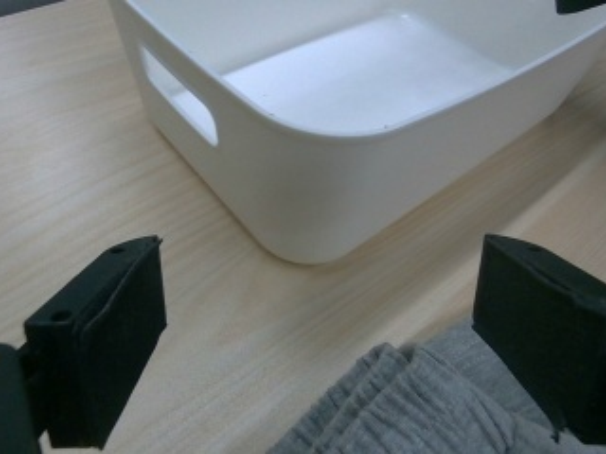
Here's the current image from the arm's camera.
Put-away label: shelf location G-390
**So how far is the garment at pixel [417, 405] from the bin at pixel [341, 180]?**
approx. 0.082 m

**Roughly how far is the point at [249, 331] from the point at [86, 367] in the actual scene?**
approx. 0.129 m

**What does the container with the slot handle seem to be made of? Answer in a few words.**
Smooth white plastic

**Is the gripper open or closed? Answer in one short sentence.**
The gripper is open.

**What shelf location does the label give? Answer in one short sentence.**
The label gives shelf location G-390.

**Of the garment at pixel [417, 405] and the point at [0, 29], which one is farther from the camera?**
the point at [0, 29]

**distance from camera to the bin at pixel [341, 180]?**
approx. 0.152 m

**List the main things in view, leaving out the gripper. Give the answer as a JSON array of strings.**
["white plastic bin", "grey fabric", "light wood-look table"]

